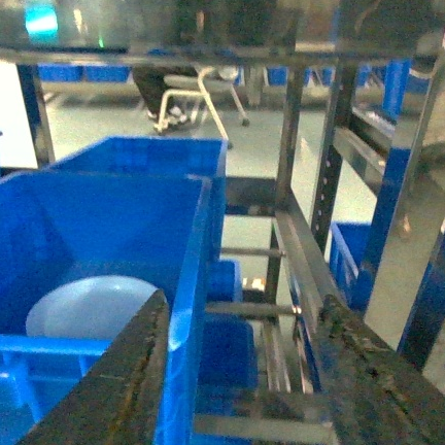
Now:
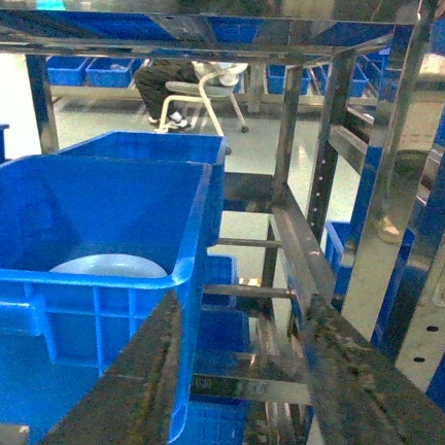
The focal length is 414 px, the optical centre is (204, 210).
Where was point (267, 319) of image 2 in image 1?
[272, 325]
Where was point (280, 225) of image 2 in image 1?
[284, 231]
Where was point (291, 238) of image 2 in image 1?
[295, 247]
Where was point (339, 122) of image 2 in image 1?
[343, 124]
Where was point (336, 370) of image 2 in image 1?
on the gripper
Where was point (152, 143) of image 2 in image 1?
[150, 148]
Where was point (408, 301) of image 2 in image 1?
[424, 337]
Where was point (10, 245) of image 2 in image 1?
[2, 270]
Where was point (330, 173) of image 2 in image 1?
[335, 176]
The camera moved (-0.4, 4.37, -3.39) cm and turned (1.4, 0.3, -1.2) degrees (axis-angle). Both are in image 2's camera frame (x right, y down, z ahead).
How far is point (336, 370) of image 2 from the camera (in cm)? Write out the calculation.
Match in image 1: it moves with the camera, so can't triangulate
Depth ≈ 7.7 cm
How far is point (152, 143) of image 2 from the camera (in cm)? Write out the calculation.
Match in image 1: (150, 148)
Lens distortion: small
Corrected for the turn = (150, 148) rotated by (-1.4, -0.3, 1.2) degrees = (149, 157)
Shift in y = 157 - 143 = 14 px
Pixels from centre = 157 - 210 = -53 px
Depth = (focal length · move down - pixels from centre · move ahead) / shift = (414 · 4.37 - (-53) · (-3.39)) / 14 = (1809.18 - 179.67) / 14 = 1629.51 / 14 = 116.4 cm
